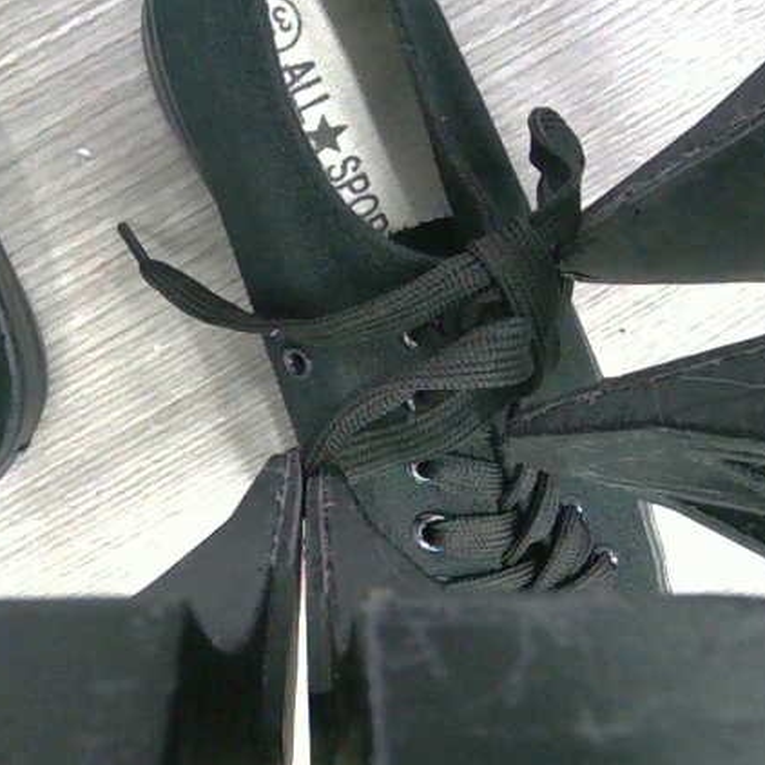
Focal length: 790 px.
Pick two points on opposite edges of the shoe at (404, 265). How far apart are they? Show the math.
Physical size ≈ 8.9 cm
Endpoints: (181, 309), (576, 232)
Size in pixels = sqrt((576 - 181)^2 + (309 - 232)^2) = 402 px
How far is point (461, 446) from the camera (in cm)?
16.8
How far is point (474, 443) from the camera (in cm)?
16.8
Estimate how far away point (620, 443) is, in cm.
11.7
